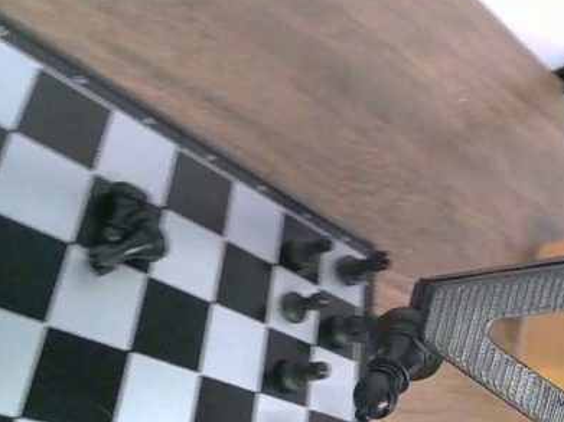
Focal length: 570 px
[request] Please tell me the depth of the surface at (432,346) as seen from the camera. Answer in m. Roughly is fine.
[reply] ~0.13 m
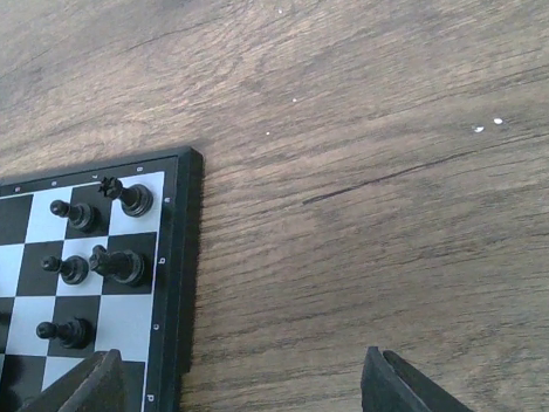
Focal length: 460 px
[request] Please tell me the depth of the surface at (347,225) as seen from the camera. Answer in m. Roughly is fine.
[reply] ~0.21 m
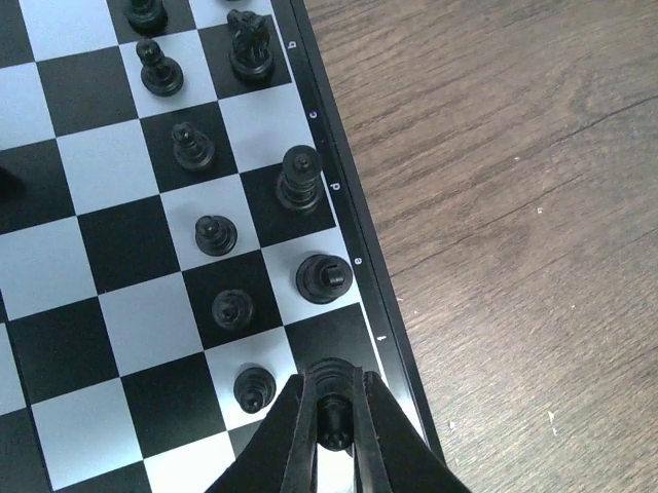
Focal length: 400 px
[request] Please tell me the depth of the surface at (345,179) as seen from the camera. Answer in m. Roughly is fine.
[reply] ~0.17 m
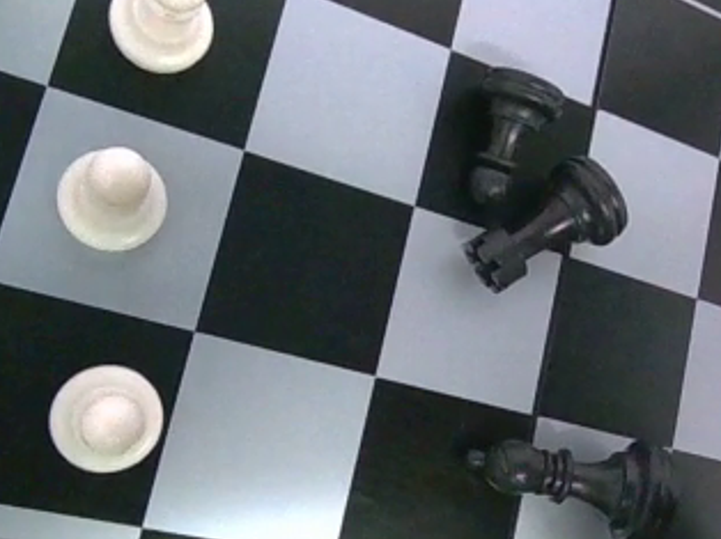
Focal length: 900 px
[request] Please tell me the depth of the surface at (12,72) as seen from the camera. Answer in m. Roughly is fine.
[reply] ~0.15 m
